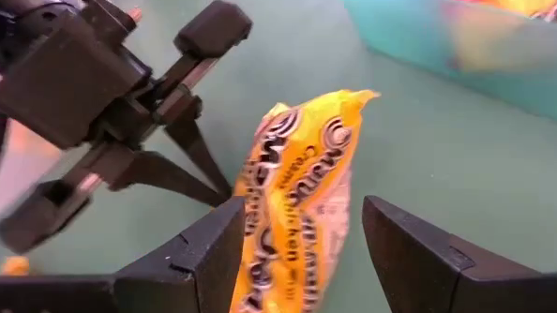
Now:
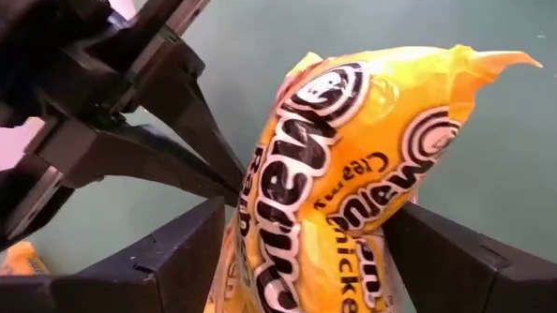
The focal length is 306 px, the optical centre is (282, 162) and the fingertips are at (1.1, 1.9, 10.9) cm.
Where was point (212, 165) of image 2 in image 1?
[208, 178]
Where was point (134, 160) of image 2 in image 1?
[157, 173]
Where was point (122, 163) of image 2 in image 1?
[148, 175]
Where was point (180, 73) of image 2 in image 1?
[191, 115]
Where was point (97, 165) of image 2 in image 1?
[131, 175]
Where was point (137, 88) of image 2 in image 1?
[158, 124]
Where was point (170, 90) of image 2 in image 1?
[183, 126]
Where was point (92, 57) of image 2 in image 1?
[139, 103]
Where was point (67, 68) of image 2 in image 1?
[124, 110]
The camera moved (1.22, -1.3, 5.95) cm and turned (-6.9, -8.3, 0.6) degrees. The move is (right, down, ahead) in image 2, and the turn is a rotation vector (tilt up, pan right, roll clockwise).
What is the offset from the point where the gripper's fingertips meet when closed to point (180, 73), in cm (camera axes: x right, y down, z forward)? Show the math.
Same point in image 1: (191, 115)
Lens distortion: small
With the camera's turn undone = (191, 115) rotated by (6.9, 8.3, -0.6) degrees = (235, 79)
Disparity in x = 235 - 180 = 55 px
Pixels from centre = 235 - 282 = -47 px
Depth = (focal length * move right - pixels from centre * move ahead) / disparity = (306 * 1.22 - (-47) * 5.95) / 55 = (373.32 - (-279.65)) / 55 = 652.97 / 55 = 11.9 cm
Right of the camera = (x - centre x) * depth / focal length = (180 - 282) * 11.9 / 306 = -4.0 cm
Down from the camera = (y - centre y) * depth / focal length = (73 - 162) * 11.9 / 306 = -3.5 cm
Offset = (right, down, depth) - fingertips = (-4.0, -3.5, 11.9) - (1.1, 1.9, 10.9) = (-5.1, -5.4, 1.0) cm
Is that point where the fingertips would close? no
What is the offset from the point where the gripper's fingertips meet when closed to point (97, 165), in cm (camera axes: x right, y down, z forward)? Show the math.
Same point in image 1: (131, 175)
Lens distortion: small
With the camera's turn undone = (131, 175) rotated by (6.9, 8.3, -0.6) degrees = (183, 140)
Disparity in x = 183 - 97 = 86 px
Pixels from centre = 183 - 282 = -99 px
Depth = (focal length * move right - pixels from centre * move ahead) / disparity = (306 * 1.22 - (-99) * 5.95) / 86 = (373.32 - (-589.05)) / 86 = 962.37 / 86 = 11.2 cm
Right of the camera = (x - centre x) * depth / focal length = (97 - 282) * 11.2 / 306 = -6.8 cm
Down from the camera = (y - centre y) * depth / focal length = (165 - 162) * 11.2 / 306 = 0.1 cm
Offset = (right, down, depth) - fingertips = (-6.8, 0.1, 11.2) - (1.1, 1.9, 10.9) = (-7.9, -1.8, 0.3) cm
Is that point where the fingertips would close? no
